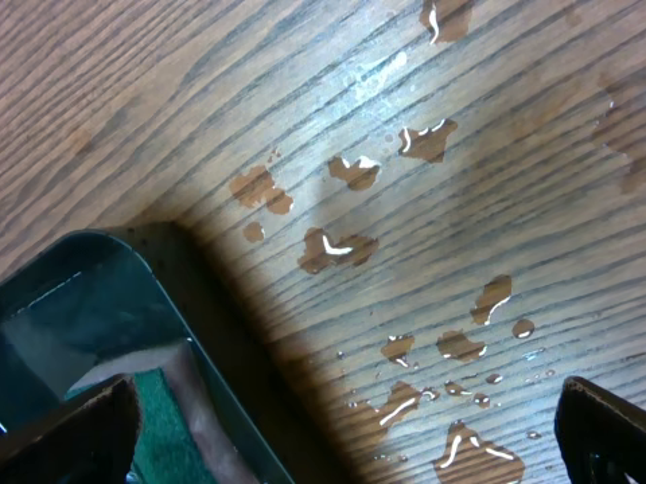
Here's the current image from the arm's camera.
Depth reading at the spot at pixel 175,144? Use centimeters. A rough figure will do. Answer in JSON. Answer: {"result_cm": 19}
Depth reading at the spot at pixel 641,369? Use centimeters. A rough figure will do. Answer in JSON. Answer: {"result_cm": 17}
Depth reading at the spot at pixel 450,416? Use centimeters. A rough figure will do. Answer in JSON. Answer: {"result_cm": 19}
Depth reading at the spot at pixel 14,352? Use centimeters. A rough figure will do. Answer in JSON. Answer: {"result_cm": 24}
Depth reading at the spot at pixel 300,205? Use centimeters. A rough figure will do. Answer in JSON. Answer: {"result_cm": 18}
Depth reading at the spot at pixel 377,30? Use centimeters. A rough figure will do. Answer in JSON. Answer: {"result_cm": 16}
how far away is the spot at pixel 552,262 from the camera in this shot
Use centimeters. A rough figure will do. Answer in JSON. Answer: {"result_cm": 16}
How far apart, point to point, are the spot at pixel 552,262 and the spot at pixel 377,30? Use centimeters. A rough figure will do. Answer in JSON. Answer: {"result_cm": 11}
